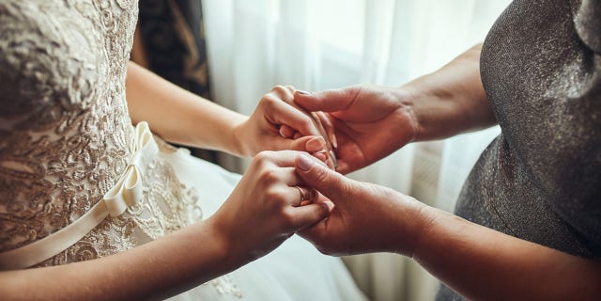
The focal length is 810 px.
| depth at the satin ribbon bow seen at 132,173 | 79.0 centimetres |
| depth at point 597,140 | 61.1 centimetres |
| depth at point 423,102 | 89.6 centimetres |
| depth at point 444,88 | 88.5 centimetres |
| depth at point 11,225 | 69.8 centimetres |
